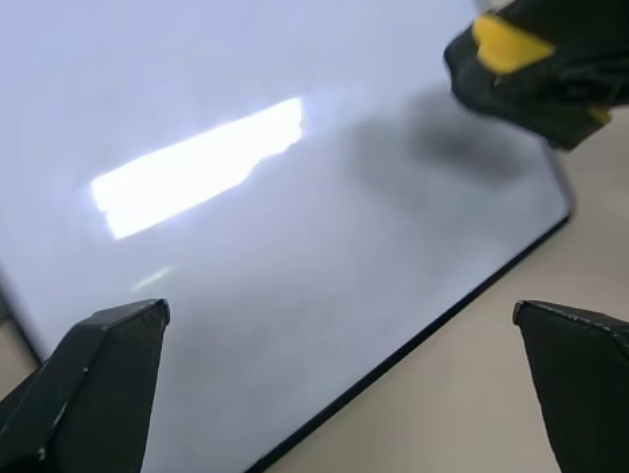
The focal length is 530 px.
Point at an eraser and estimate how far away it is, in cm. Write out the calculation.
Pixel: (509, 47)
Edges: (473, 32), (532, 63)
Size in pixels = sqrt((532 - 473)**2 + (63 - 32)**2) = 67 px
Real size ~ 2.5 cm
Depth = focal length * real size / size in pixels = 530 * 2.5 / 67 = 19.8 cm
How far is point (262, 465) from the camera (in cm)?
20.1
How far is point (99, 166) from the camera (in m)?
0.187
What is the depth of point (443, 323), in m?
0.261
